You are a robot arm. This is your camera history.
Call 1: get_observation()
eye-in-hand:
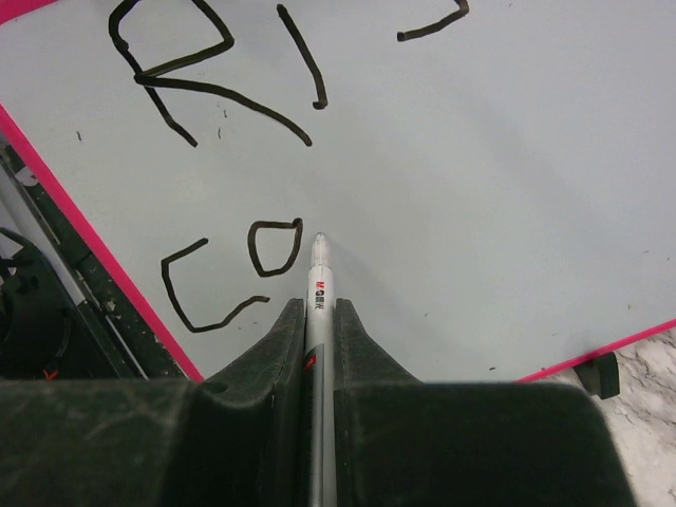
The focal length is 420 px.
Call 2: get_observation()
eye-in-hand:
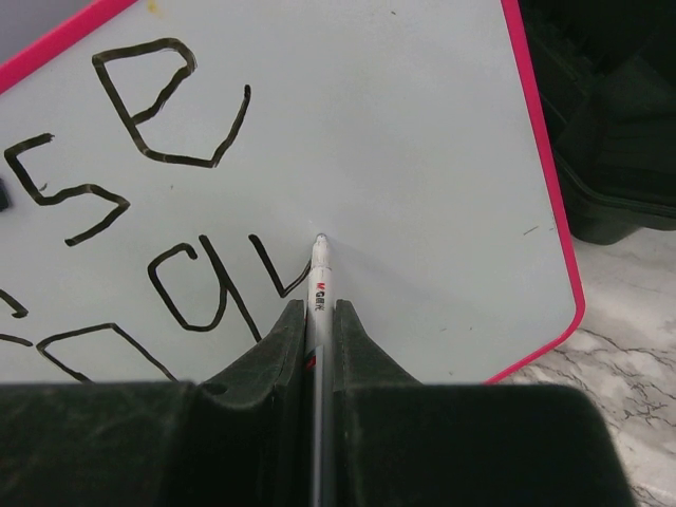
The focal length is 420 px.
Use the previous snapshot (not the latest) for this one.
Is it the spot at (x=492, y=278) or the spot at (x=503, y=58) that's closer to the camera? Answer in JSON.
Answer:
{"answer": "spot at (x=503, y=58)"}
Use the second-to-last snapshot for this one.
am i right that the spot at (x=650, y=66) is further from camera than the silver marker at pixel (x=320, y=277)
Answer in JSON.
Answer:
{"answer": true}
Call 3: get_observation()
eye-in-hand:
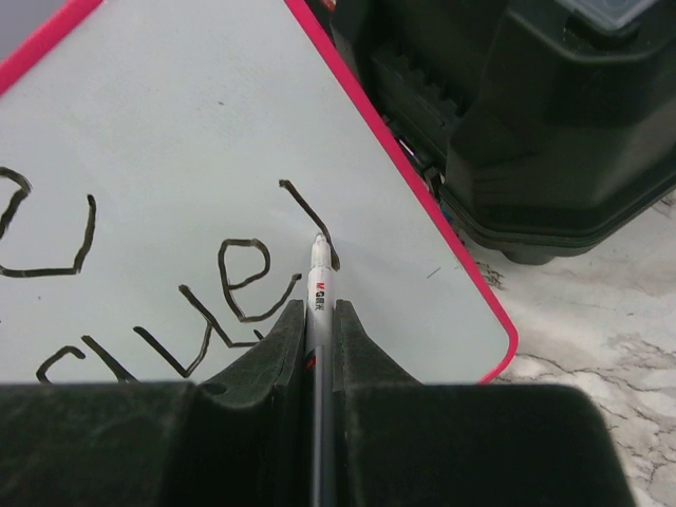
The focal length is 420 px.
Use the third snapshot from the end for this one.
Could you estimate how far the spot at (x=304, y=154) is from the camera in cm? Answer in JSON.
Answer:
{"answer_cm": 17.6}
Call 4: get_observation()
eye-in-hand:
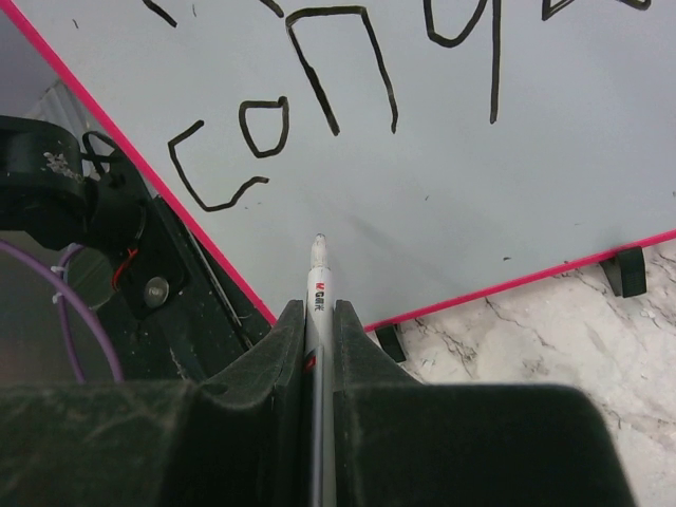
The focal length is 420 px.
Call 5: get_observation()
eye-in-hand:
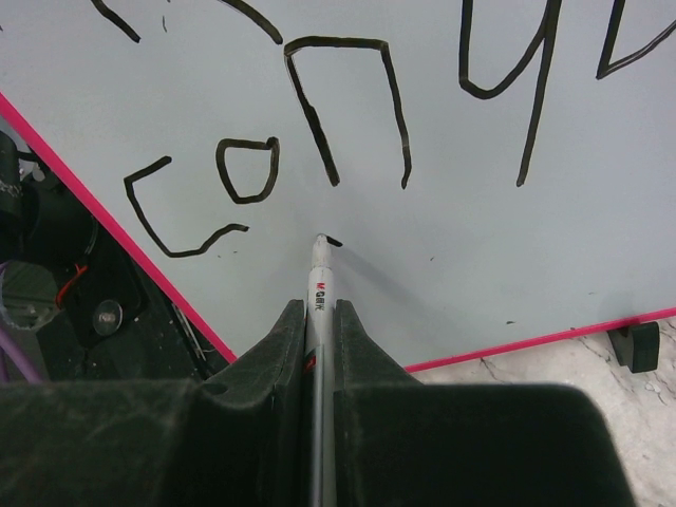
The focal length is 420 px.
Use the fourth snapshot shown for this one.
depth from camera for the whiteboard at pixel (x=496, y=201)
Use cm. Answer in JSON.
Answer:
{"answer_cm": 22.5}
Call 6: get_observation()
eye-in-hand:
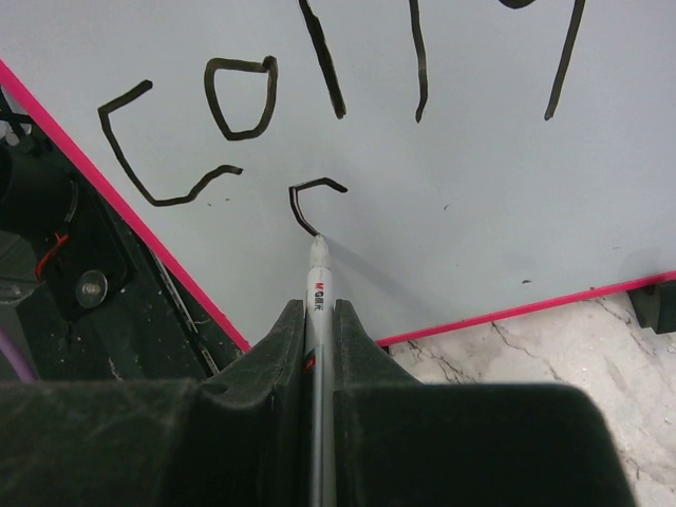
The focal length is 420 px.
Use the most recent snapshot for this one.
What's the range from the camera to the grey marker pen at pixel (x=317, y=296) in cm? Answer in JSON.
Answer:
{"answer_cm": 14.6}
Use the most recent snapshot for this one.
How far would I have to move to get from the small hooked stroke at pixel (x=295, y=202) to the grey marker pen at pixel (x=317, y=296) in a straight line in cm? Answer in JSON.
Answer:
{"answer_cm": 4.5}
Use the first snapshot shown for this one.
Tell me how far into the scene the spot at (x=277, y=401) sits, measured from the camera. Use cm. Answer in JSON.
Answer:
{"answer_cm": 7.3}
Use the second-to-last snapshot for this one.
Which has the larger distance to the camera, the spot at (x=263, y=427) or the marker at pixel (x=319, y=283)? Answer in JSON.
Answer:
{"answer": "marker at pixel (x=319, y=283)"}
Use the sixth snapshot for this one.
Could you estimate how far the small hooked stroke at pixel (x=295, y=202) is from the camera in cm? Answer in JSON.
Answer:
{"answer_cm": 17.1}
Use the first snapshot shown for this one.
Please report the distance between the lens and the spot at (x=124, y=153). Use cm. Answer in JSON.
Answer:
{"answer_cm": 16.2}
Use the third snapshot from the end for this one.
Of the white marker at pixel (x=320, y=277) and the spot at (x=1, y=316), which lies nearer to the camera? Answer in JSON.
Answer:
{"answer": "white marker at pixel (x=320, y=277)"}
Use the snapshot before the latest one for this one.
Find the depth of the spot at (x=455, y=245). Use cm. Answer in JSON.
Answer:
{"answer_cm": 18.9}
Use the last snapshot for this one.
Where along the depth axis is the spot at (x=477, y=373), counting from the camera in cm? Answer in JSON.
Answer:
{"answer_cm": 24.5}
